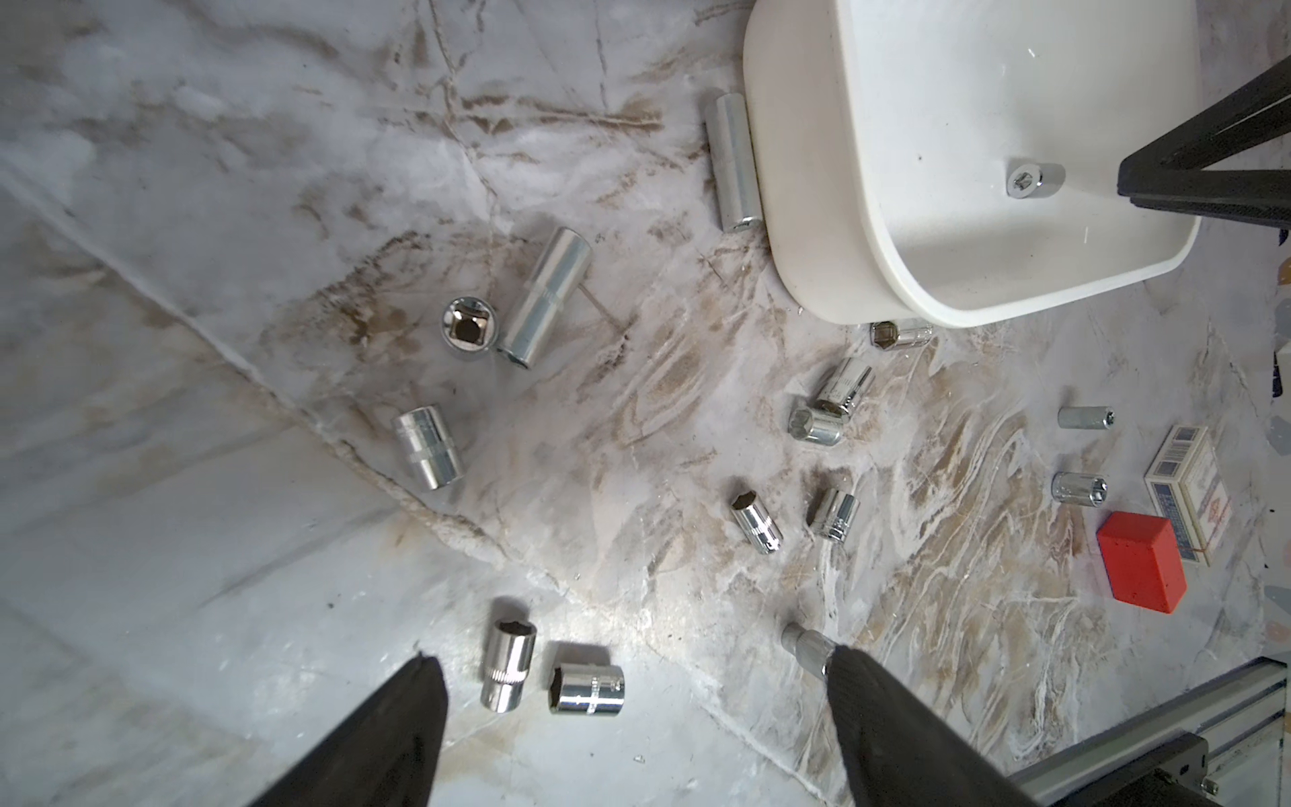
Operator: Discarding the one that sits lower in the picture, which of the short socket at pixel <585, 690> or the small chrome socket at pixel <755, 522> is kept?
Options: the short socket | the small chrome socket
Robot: the small chrome socket
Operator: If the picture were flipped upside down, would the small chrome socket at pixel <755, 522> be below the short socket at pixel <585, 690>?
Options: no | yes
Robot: yes
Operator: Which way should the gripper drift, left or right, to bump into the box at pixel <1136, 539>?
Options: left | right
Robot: right
